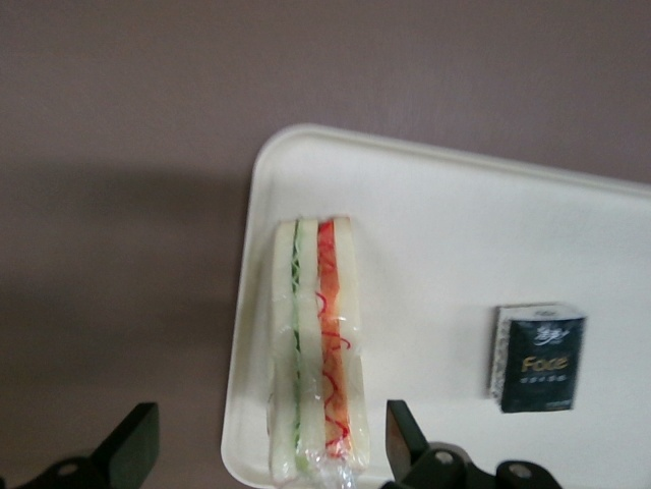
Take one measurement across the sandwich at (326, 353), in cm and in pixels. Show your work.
Physical span ≈ 4.8 cm
Endpoints: (268, 355), (359, 352)
Apparent span = √((359 - 268)² + (355 - 352)²) = 91 px
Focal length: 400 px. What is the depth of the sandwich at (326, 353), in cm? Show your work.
Distance = focal length × physical span / apparent span = 400 × 4.8 / 91 = 21.1 cm
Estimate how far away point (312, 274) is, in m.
0.231
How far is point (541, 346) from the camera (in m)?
0.273
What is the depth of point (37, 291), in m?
0.265
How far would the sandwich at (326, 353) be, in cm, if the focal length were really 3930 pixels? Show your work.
Distance = focal length × physical span / apparent span = 3930 × 4.8 / 91 = 207.3 cm
